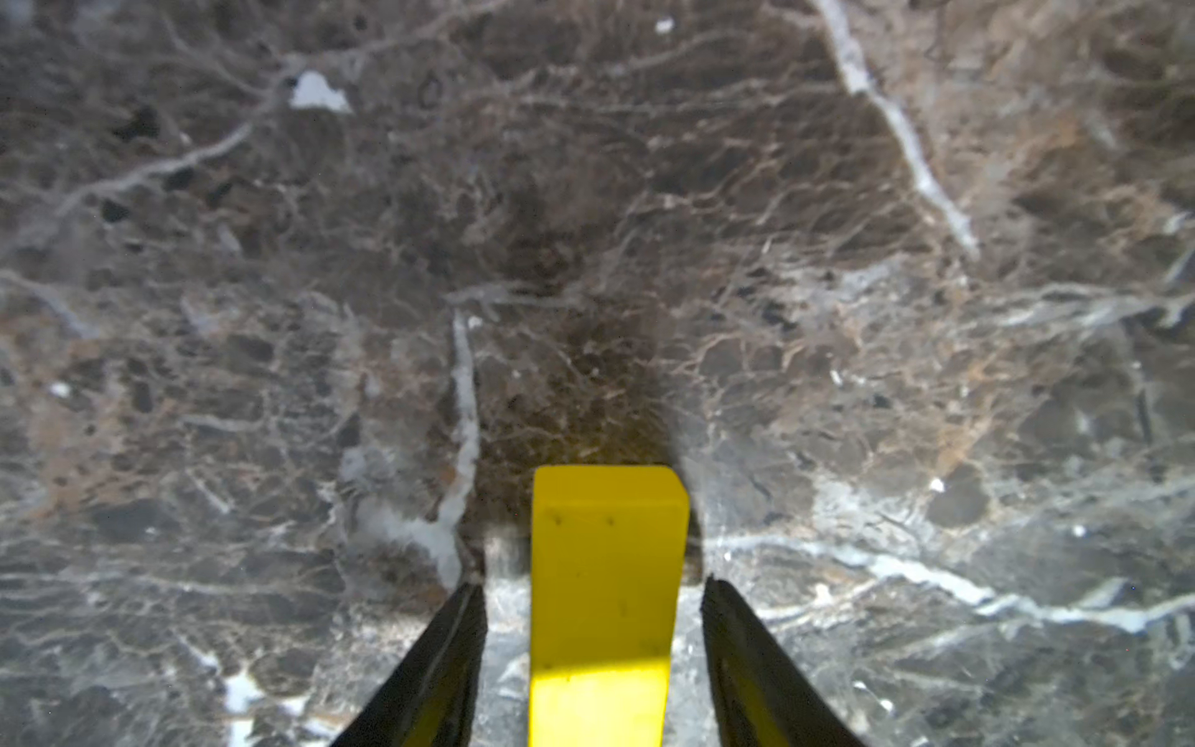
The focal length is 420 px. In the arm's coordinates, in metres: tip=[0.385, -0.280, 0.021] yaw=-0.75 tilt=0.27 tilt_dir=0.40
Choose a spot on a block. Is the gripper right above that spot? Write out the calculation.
Block: pixel (607, 582)
Going straight down, the gripper lands at: (588, 600)
Error right in the picture ~ 0.002 m
Error up in the picture ~ 0.014 m
Picture right, in the arm's axes = (cos(yaw), sin(yaw)) = (cos(-0.75), sin(-0.75)) = (0.732, -0.682)
Picture up, in the arm's axes = (-sin(yaw), cos(yaw)) = (0.682, 0.732)
Move = error right * picture right + error up * picture up = 0.002 * (0.732, -0.682) + 0.014 * (0.682, 0.732) = (0.011, 0.009) m
Target = tip + move = (0.385, -0.280) + (0.011, 0.009) = (0.396, -0.271) m
Length of the move = sqrt(0.011**2 + 0.009**2) = 0.014 m
Lined up (within 0.02 m)? 0.014 < 0.02, so yes
